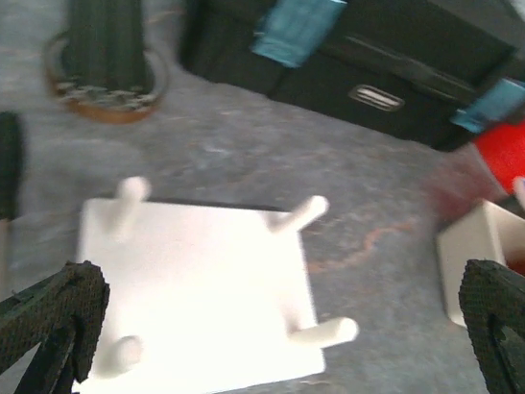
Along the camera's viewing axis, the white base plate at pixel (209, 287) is 254 mm out.
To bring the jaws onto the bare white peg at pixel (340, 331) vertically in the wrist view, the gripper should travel 108 mm down.
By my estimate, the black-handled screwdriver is 237 mm from the camera.
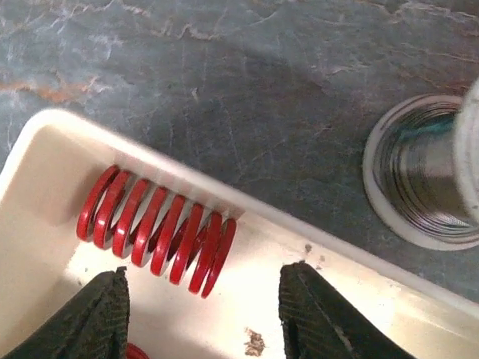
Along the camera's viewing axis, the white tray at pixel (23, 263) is 116 mm out.
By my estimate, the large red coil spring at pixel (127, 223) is 126 mm from the camera.
